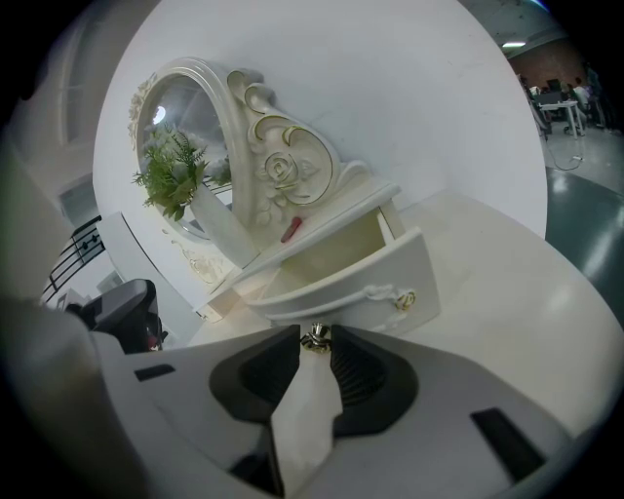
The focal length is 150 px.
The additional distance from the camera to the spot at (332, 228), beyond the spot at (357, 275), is 4.2cm.
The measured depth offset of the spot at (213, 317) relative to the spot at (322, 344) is 33.2cm.
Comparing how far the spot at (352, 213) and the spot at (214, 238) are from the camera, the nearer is the spot at (352, 213).
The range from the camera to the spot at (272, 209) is 29.4cm.
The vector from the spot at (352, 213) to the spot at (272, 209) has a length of 21.4cm.
